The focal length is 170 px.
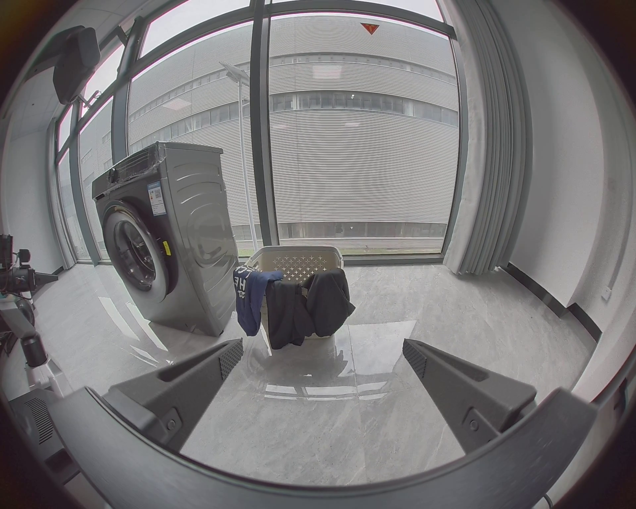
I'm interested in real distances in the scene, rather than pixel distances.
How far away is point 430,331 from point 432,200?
99.2 centimetres

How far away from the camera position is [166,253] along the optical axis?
0.504 meters

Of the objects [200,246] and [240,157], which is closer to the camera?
[200,246]

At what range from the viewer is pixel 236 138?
98.3 centimetres

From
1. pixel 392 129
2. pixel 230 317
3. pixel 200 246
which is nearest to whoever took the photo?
pixel 200 246

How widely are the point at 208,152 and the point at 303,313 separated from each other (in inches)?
30.70

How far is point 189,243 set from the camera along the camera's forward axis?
55.1cm

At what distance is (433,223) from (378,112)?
951 mm

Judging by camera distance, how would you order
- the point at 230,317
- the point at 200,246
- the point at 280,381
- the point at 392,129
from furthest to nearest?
the point at 392,129 > the point at 230,317 > the point at 200,246 > the point at 280,381

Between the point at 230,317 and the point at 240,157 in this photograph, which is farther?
the point at 240,157

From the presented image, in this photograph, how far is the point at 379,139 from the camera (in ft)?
3.328

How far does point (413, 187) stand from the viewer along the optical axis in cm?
115.1

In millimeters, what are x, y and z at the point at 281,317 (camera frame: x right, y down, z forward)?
(-133, 227, 596)

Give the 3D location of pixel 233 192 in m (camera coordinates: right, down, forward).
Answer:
(-0.628, -0.461, 1.156)

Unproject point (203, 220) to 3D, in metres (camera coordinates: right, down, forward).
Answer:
(-0.478, -0.141, 0.631)

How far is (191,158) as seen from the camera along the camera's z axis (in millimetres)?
513

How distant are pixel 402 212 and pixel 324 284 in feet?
3.348

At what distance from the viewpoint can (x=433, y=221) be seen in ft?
4.135

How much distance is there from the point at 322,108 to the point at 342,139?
0.248m

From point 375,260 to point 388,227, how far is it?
282mm

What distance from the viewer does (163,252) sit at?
1.606 feet

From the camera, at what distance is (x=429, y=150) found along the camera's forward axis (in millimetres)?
1023
